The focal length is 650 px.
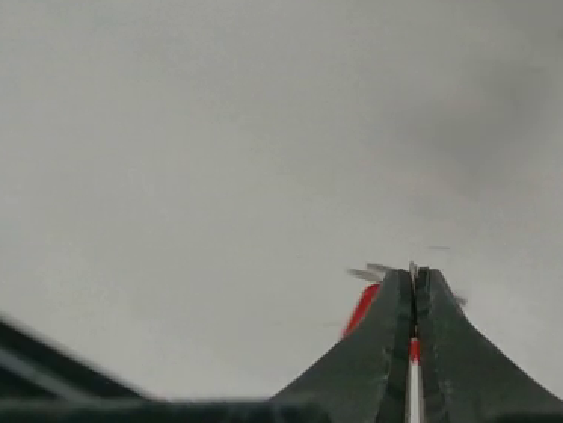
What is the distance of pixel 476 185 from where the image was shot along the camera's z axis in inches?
10.07

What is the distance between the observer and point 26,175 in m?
0.335

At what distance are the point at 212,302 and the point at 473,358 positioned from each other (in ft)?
0.765

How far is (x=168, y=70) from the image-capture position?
11.65 inches

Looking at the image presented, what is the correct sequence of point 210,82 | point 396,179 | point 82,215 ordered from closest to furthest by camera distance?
1. point 396,179
2. point 210,82
3. point 82,215

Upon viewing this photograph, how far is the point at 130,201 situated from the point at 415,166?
0.134 meters

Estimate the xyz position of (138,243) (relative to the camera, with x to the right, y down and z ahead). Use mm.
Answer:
(-64, 15, 322)

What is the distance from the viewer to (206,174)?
300 mm

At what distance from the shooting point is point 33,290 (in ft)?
1.147

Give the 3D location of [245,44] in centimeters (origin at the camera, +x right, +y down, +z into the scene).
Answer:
(-1.4, -7.0, 28.0)

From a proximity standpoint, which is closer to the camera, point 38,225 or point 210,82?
point 210,82

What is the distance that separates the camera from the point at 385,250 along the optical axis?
0.276m

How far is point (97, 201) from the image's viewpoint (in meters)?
0.324

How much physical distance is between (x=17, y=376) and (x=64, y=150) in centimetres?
12.4

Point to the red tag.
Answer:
(359,308)

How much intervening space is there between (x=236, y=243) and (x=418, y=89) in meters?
0.108

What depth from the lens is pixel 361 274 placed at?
11.14 inches

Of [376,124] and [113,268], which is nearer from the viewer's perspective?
[376,124]
